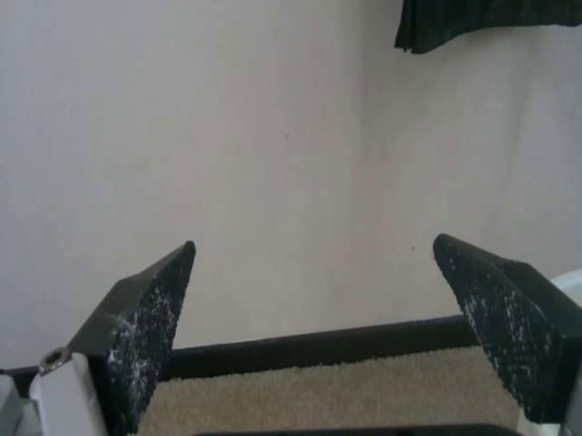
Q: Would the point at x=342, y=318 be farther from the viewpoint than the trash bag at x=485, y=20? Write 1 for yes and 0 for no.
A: 1
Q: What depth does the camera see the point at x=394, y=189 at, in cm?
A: 44.9 centimetres
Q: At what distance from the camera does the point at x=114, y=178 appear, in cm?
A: 42.9 centimetres
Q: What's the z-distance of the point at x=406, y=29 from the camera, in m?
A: 0.311 metres
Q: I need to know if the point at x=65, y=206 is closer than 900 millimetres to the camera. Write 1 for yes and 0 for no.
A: 1
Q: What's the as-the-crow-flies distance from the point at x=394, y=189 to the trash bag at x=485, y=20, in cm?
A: 18.9 centimetres
